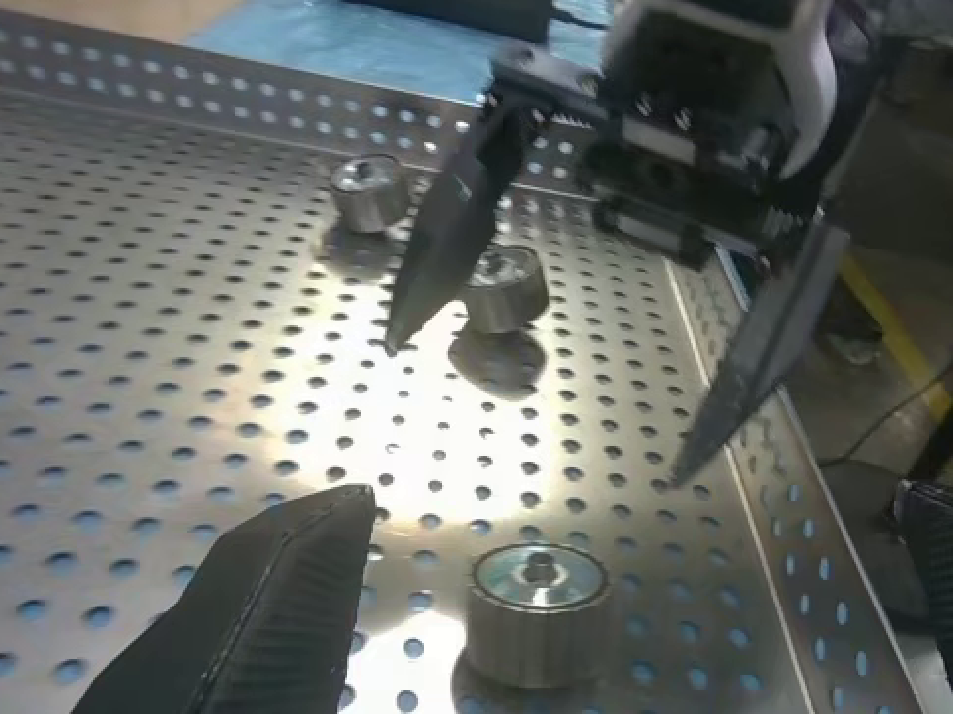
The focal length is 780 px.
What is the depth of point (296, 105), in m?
0.431
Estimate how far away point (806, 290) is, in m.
0.188
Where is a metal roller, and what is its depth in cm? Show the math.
Pixel: (539, 626)
Opposite edges: (466, 616), (608, 616)
Apparent size = 608 − 466 = 142 px
Actual size ≈ 3.7 cm
Distance from the camera = focal length × actual size ÷ apparent size = 780 × 3.7 ÷ 142 = 20.3 cm
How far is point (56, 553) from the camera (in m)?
0.202
